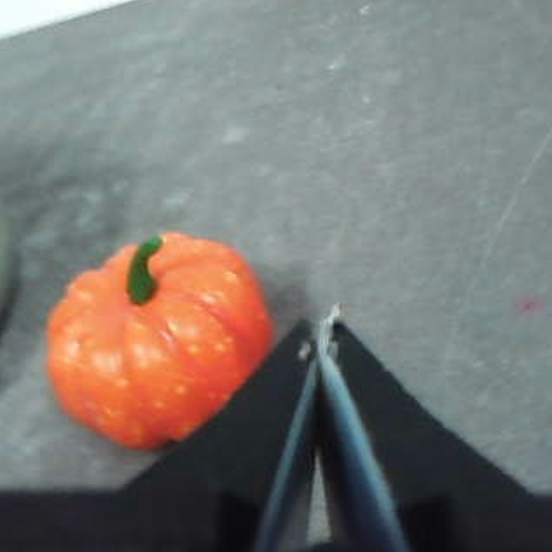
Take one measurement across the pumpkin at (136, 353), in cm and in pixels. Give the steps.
True size ≈ 8.2 cm
Opposite edges: (58, 402), (256, 278)
Size in pixels = √((256 − 58)² + (402 − 278)²) = 234 px
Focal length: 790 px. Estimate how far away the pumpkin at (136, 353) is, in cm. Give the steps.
Depth = focal length × true size ÷ size in pixels = 790 × 8.2 ÷ 234 = 27.7 cm
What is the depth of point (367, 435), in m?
0.089
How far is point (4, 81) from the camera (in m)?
0.712
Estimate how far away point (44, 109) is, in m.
0.620
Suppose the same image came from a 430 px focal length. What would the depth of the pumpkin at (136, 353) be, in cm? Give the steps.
Depth = focal length × true size ÷ size in pixels = 430 × 8.2 ÷ 234 = 15.1 cm
